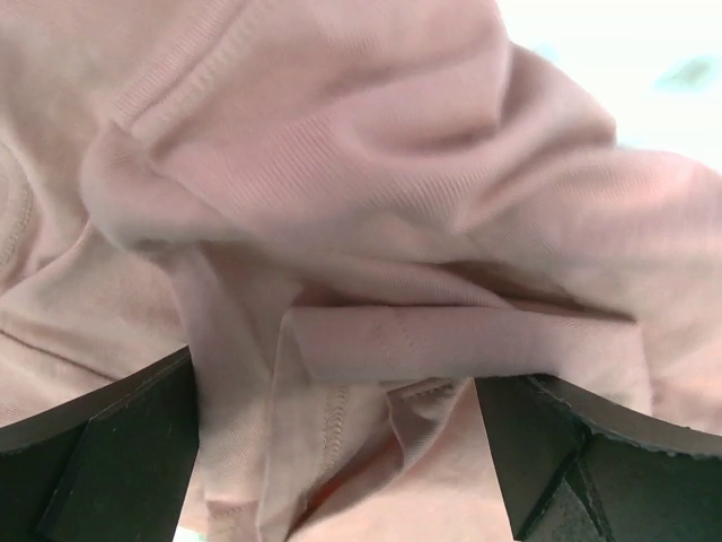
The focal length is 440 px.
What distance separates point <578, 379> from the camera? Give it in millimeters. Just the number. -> 108
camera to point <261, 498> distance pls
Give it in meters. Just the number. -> 0.136
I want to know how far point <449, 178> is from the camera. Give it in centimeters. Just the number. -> 9.4
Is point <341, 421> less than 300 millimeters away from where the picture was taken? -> yep
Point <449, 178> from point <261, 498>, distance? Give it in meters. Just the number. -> 0.111
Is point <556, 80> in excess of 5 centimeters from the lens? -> yep
